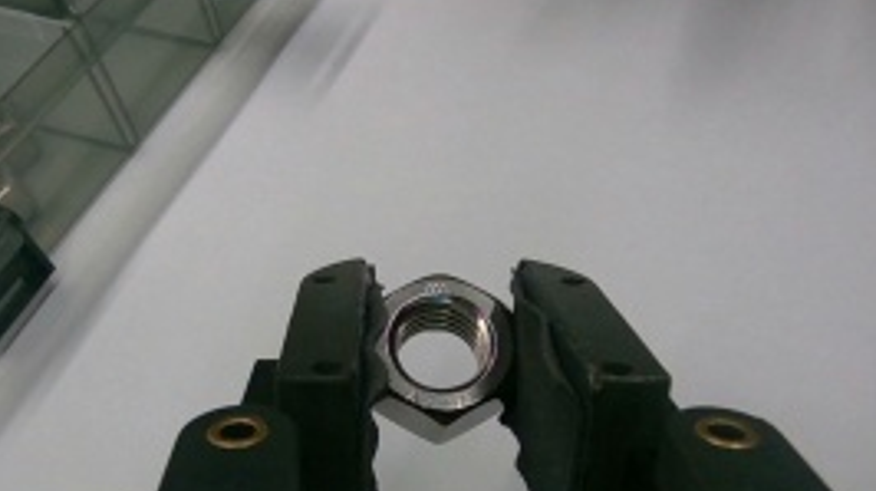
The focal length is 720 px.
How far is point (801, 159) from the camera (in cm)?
18.1
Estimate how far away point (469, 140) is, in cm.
19.7
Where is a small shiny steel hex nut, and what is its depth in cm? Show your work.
Pixel: (436, 304)
Edges: (427, 441), (458, 283)
Span in pixels = √((458 − 427)² + (441 − 283)²) = 161 px
Actual span ≈ 2.3 cm
Depth = focal length × actual span / span in pixels = 720 × 2.3 / 161 = 10.3 cm
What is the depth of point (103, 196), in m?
0.201
